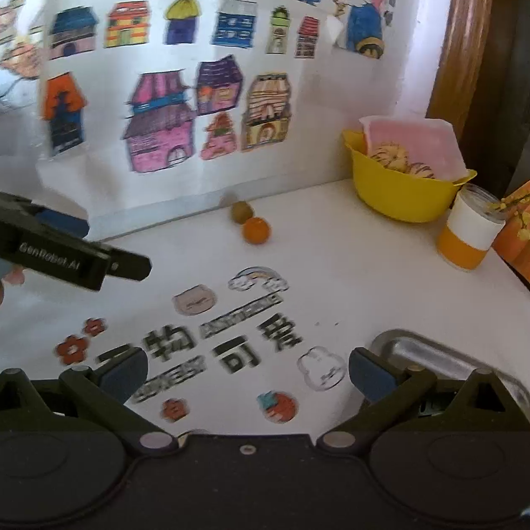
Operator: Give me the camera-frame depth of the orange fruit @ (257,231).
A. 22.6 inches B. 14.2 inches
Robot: B.
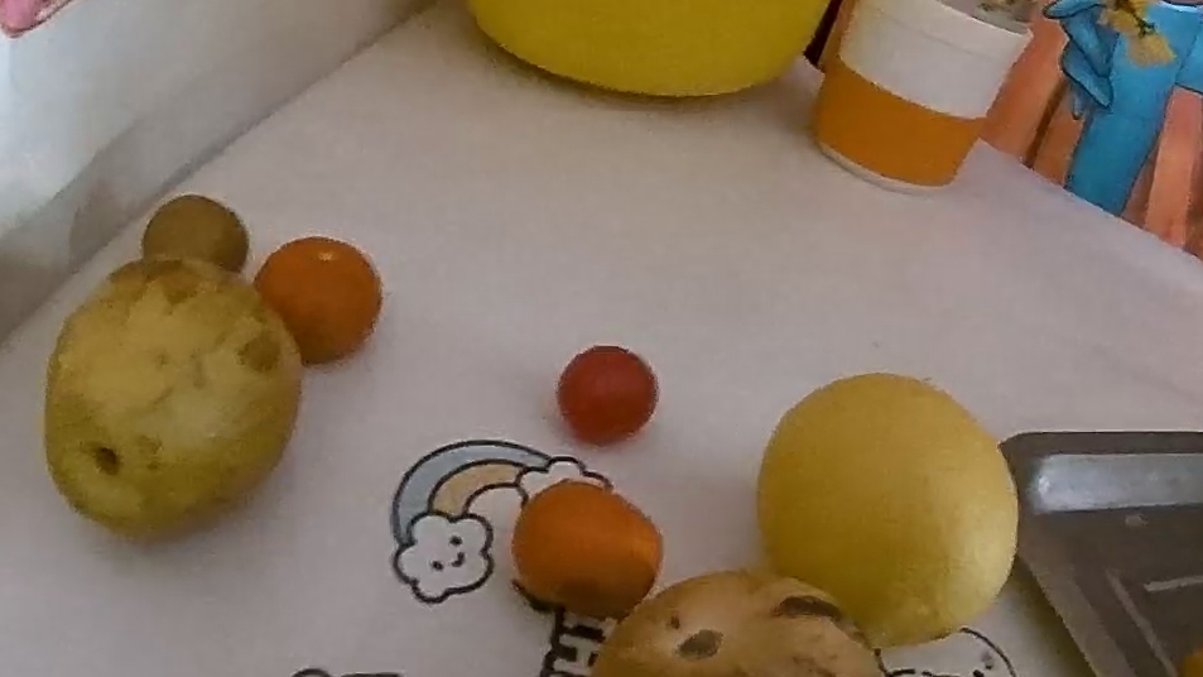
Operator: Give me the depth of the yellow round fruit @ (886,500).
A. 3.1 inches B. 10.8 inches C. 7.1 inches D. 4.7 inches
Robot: C.
